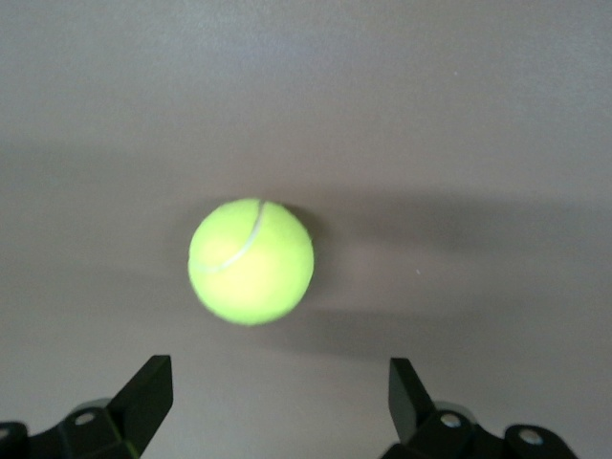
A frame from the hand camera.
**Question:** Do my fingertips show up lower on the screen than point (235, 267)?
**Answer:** Yes.

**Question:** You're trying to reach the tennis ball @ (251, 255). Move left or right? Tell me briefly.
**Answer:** Relative to the gripper, the tennis ball @ (251, 255) is on the left.

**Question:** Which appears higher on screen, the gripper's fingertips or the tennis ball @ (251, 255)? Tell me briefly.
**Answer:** The tennis ball @ (251, 255) is higher in the photo.

